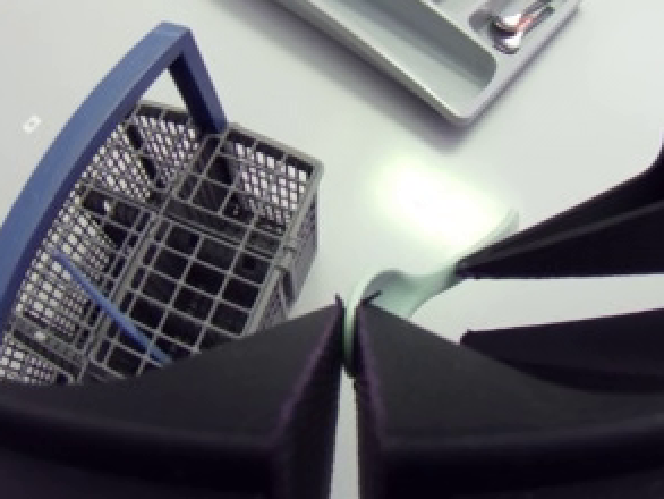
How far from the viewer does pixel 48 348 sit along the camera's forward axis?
24.1 cm

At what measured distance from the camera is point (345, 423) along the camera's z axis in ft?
1.134

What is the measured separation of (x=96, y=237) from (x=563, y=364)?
24.4 centimetres

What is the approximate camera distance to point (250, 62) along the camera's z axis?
46.3cm

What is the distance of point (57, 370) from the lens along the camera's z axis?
24.1 centimetres

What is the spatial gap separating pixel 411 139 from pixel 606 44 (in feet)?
0.925

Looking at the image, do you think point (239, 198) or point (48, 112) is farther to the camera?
point (48, 112)

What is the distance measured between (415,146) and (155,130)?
8.99 inches

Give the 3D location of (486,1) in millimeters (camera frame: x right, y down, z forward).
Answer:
(153, -243, 450)

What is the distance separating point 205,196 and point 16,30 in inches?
16.63

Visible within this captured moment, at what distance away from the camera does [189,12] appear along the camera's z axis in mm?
489

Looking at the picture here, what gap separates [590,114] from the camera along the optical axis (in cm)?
45.0

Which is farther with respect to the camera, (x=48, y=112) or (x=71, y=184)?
(x=48, y=112)

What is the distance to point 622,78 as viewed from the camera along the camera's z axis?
0.470 metres

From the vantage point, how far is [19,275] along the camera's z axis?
15.9 centimetres

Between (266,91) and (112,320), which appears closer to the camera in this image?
(112,320)

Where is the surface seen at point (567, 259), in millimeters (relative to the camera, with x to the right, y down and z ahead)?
(58, 4, 119)

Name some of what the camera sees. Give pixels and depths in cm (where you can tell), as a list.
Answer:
- basket (164, 230): 27.1 cm
- spoon (413, 284)
